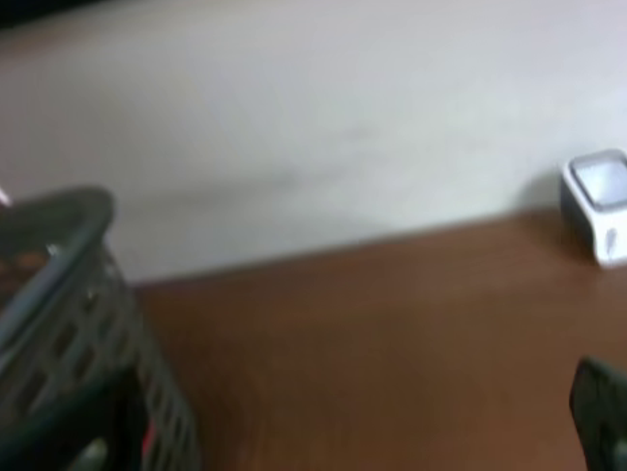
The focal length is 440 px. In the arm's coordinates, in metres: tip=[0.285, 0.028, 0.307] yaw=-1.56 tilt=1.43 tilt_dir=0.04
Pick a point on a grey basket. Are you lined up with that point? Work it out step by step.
Grey basket: at (37, 324)
Going straight down, the gripper lands: below the image
Gap right in the image ~ -0.189 m
Gap up in the image ~ 0.103 m
Image right, in the arm's axes = (cos(yaw), sin(yaw)) = (cos(-1.56), sin(-1.56)) = (0.011, -1.000)
Image up, in the arm's axes = (-sin(yaw), cos(yaw)) = (1.000, 0.011)
Move = gap right * image right + gap up * image up = -0.189 * (0.011, -1.000) + 0.103 * (1.000, 0.011) = (0.101, 0.190) m
Target = tip + move = (0.285, 0.028) + (0.101, 0.190) = (0.386, 0.218) m
Distance to move = sqrt(0.101**2 + 0.190**2) = 0.215 m
Lined up (within 0.02 m)? 0.215 >= 0.02, so no
